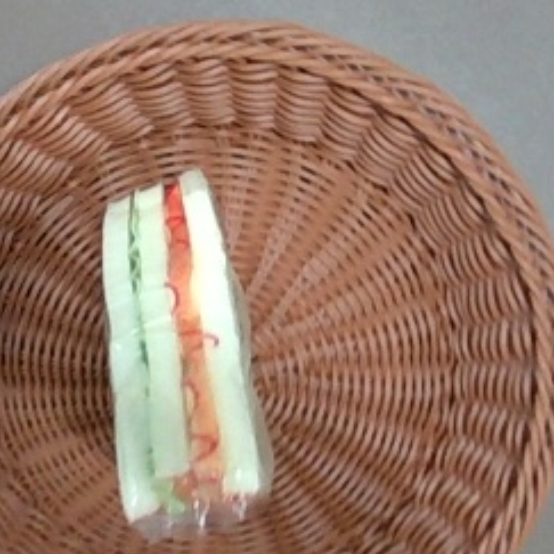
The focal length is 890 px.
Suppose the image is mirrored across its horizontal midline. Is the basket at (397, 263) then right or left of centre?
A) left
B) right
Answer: B)
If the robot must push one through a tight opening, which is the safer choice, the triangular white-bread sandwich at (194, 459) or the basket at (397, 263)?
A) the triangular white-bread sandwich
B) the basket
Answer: A)
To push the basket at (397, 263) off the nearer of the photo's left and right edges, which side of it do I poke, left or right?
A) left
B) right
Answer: A)
